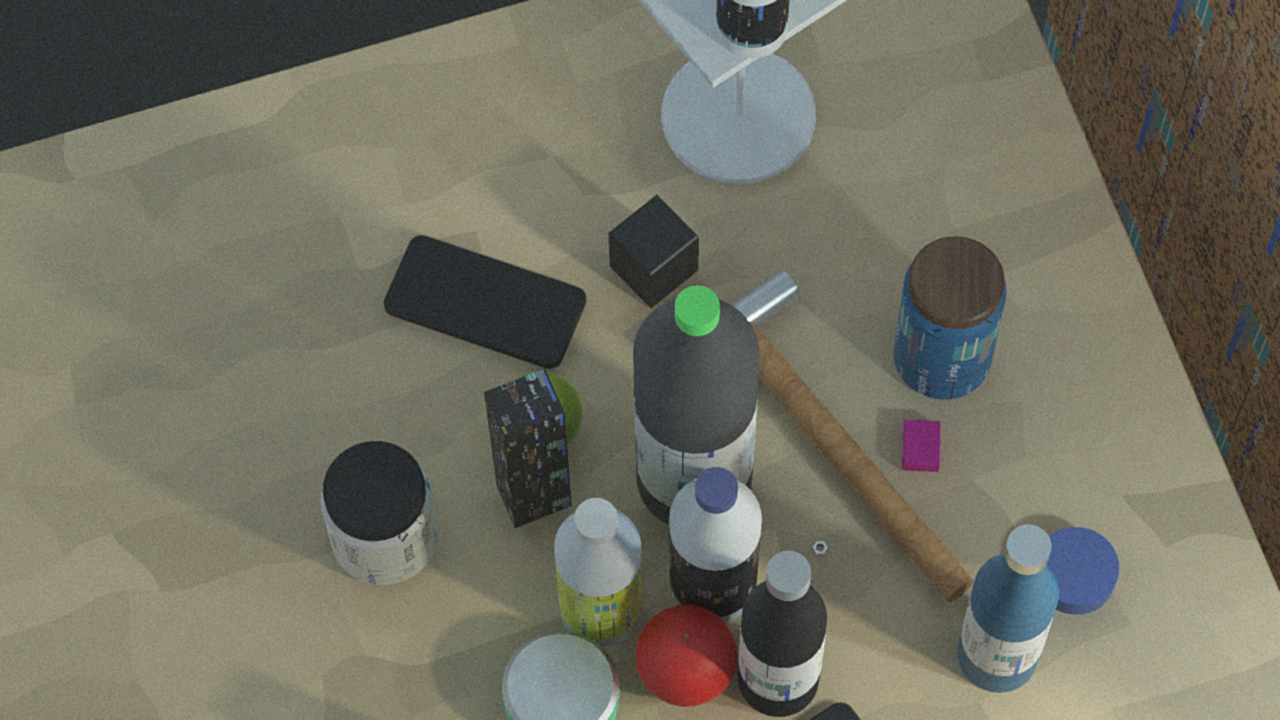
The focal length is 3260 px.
Query: Tell me how far into the scene the jar at (949, 317) sits, measured from the camera. (Unit: m) Digits only.
Result: 2.36
Query: For this image, determine the depth of point (993, 342). (Unit: m) Digits only.
Result: 2.43
Query: What is the depth value of the block at (921, 445) in m? Digits only.
Result: 2.46
Query: What is the depth value of point (984, 327) in m? Digits only.
Result: 2.38
Query: What distance separates point (291, 442) from the block at (921, 445) in m? Digits only.
Result: 0.48
Query: How far away from the viewer does point (1242, 359) sit in m? Digits only.
Result: 2.70
Query: At what distance from the camera does the bottle at (599, 573) appear in m? Digits only.
Result: 2.29
